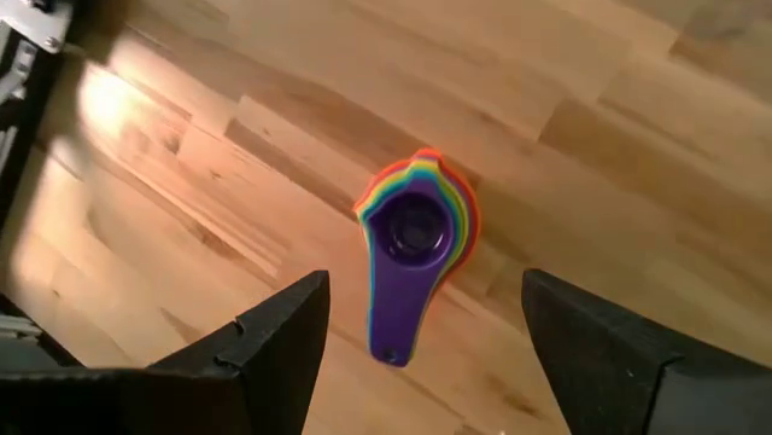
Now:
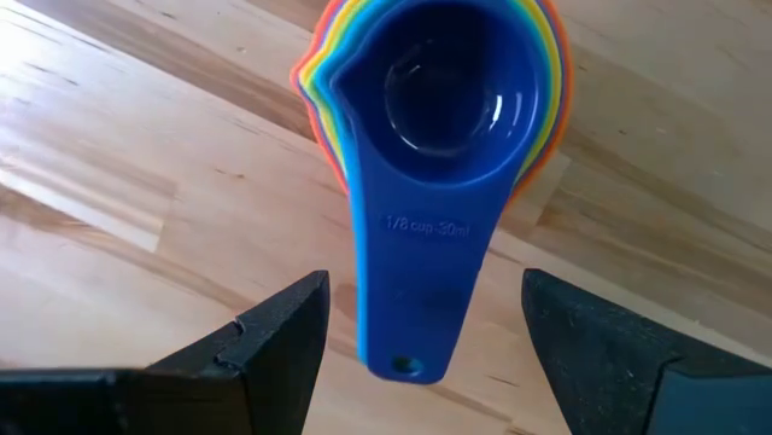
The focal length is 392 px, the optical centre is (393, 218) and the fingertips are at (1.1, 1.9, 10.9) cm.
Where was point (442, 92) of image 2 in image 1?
[415, 227]
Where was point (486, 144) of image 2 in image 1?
[431, 253]
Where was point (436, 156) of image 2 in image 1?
[409, 255]
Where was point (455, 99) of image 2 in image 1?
[421, 231]
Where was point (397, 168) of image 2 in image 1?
[389, 258]
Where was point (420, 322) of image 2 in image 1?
[395, 329]
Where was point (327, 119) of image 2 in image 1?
[364, 232]
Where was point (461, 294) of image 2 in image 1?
[414, 317]
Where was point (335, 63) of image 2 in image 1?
[369, 210]
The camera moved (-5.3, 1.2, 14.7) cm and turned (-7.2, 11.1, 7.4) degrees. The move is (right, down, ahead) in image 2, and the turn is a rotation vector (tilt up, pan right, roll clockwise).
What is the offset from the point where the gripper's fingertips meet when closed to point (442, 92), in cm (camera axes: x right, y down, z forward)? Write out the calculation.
Match in image 1: (415, 227)
Lens distortion: small
With the camera's turn undone = (415, 227) rotated by (7.2, -11.1, -7.4) degrees = (336, 179)
Shift in x = 336 - 442 = -106 px
Pixels from centre = 336 - 393 = -57 px
Depth = (focal length * move right - pixels from centre * move ahead) / shift = (392 * (-5.3) - (-57) * 14.7) / (-106) = (-2077.6 - (-837.9)) / (-106) = -1239.7 / (-106) = 11.7 cm
Right of the camera = (x - centre x) * depth / focal length = (442 - 393) * 11.7 / 392 = 1.5 cm
Down from the camera = (y - centre y) * depth / focal length = (92 - 218) * 11.7 / 392 = -3.8 cm
From the fingertips = (right, down, depth) - fingertips = (1.5, -3.8, 11.7) - (1.1, 1.9, 10.9) = (0.4, -5.7, 0.8) cm
Between the fingers? no
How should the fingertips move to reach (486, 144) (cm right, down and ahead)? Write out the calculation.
Match in image 1: (431, 253)
Lens distortion: small
With the camera's turn undone = (431, 253) rotated by (7.2, -11.1, -7.4) degrees = (356, 203)
Shift in x = 356 - 486 = -130 px
Pixels from centre = 356 - 393 = -37 px
Depth = (focal length * move right - pixels from centre * move ahead) / shift = (392 * (-5.3) - (-37) * 14.7) / (-130) = (-2077.6 - (-543.9)) / (-130) = -1533.7 / (-130) = 11.8 cm
Right of the camera = (x - centre x) * depth / focal length = (486 - 393) * 11.8 / 392 = 2.8 cm
Down from the camera = (y - centre y) * depth / focal length = (144 - 218) * 11.8 / 392 = -2.2 cm
From the fingertips = (right, down, depth) - fingertips = (2.8, -2.2, 11.8) - (1.1, 1.9, 10.9) = (1.7, -4.1, 0.9) cm
Between the fingers? no
